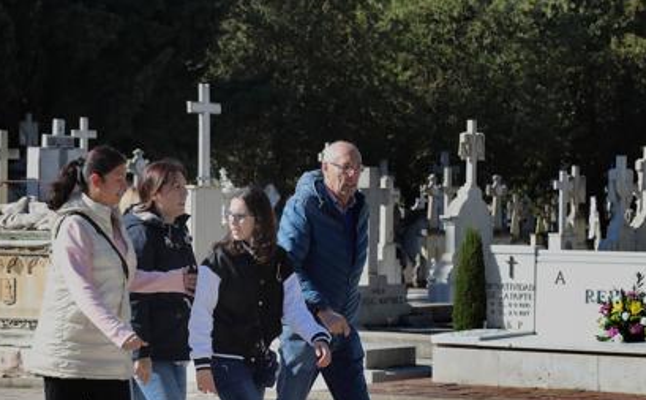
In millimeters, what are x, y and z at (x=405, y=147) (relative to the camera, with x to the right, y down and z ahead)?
(2070, -1314, 51547)

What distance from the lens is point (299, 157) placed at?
170ft

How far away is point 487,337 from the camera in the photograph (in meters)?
18.2

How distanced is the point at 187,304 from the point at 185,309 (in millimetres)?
28

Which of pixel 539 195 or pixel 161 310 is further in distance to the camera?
pixel 539 195

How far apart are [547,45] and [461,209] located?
2402 centimetres

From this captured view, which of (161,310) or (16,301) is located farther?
(16,301)

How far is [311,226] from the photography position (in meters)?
9.89

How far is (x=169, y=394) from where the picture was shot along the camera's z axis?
9719 millimetres

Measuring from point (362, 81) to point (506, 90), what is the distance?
3.67m

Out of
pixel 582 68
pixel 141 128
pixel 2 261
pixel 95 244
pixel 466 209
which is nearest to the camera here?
pixel 95 244

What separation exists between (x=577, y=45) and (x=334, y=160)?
1761 inches

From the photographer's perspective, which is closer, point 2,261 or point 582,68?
point 2,261

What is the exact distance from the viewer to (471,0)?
52896 mm

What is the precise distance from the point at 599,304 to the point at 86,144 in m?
16.2

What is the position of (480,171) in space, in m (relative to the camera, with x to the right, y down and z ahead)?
(4.04, -0.73, 52.35)

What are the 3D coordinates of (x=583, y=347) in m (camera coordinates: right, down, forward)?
(2.24, 1.26, 17.57)

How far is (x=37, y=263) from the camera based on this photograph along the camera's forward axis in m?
18.5

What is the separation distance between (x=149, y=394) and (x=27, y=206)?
9.79m

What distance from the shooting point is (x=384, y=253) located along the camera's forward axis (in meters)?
31.7

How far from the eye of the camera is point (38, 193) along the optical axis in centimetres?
2572

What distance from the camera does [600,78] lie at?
55979 millimetres

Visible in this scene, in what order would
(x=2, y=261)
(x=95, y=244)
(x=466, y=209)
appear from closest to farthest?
(x=95, y=244), (x=2, y=261), (x=466, y=209)
